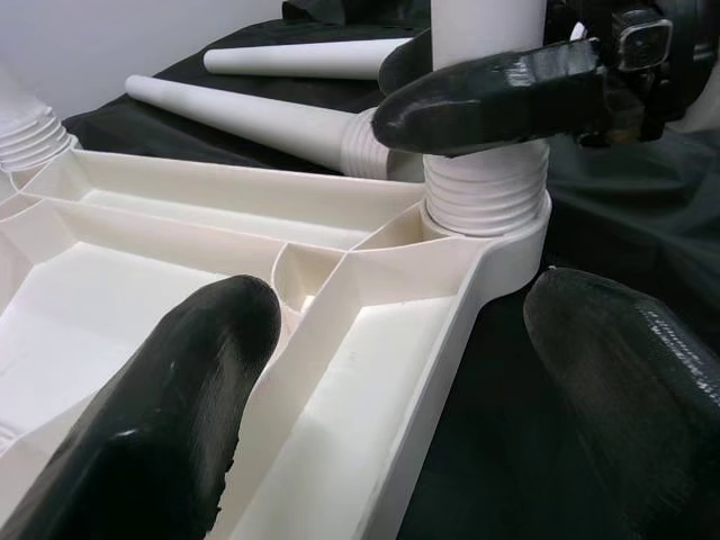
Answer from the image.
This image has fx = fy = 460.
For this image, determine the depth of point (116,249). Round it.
0.28 m
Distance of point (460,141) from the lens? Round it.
0.13 m
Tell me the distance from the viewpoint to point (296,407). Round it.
0.17 m
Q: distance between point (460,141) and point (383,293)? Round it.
0.09 m
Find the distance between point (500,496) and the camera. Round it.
0.14 m
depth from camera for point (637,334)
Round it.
0.07 m
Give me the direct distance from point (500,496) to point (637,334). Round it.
0.10 m
